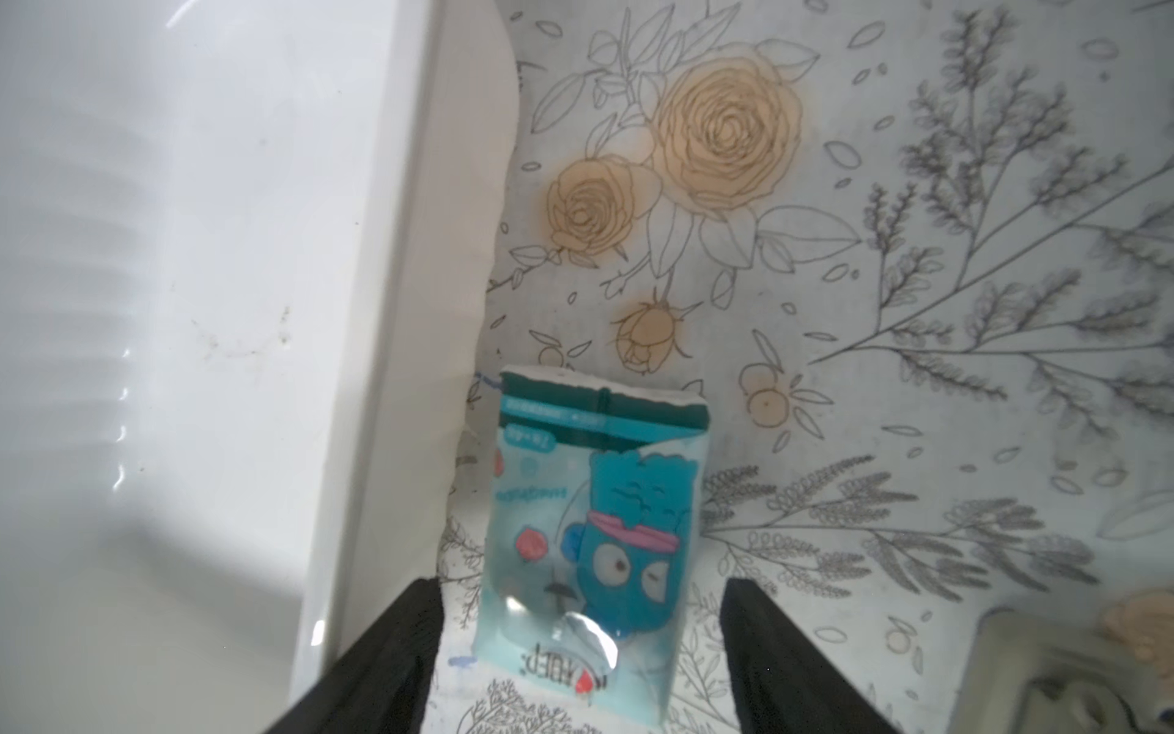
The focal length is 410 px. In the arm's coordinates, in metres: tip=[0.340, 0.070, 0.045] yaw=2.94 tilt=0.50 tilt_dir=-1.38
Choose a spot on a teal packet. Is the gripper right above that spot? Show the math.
Teal packet: pixel (590, 509)
Going straight down, the gripper lands at: (585, 596)
Offset right in the image ≈ 0.001 m
Offset up in the image ≈ 0.020 m
Image right, in the arm's axes = (cos(yaw), sin(yaw)) = (cos(2.94), sin(2.94)) = (-0.980, 0.200)
Image up, in the arm's axes = (-sin(yaw), cos(yaw)) = (-0.200, -0.980)
Move = offset right × image right + offset up × image up = 0.001 × (-0.980, 0.200) + 0.020 × (-0.200, -0.980) = (-0.005, -0.019) m
Goal = tip + move = (0.340, 0.070) + (-0.005, -0.019) = (0.335, 0.051) m
Length of the move = √((-0.005)² + (-0.019)²) = 0.01965 m
Lined up (within 0.02 m)? 0.01965 < 0.02, so yes
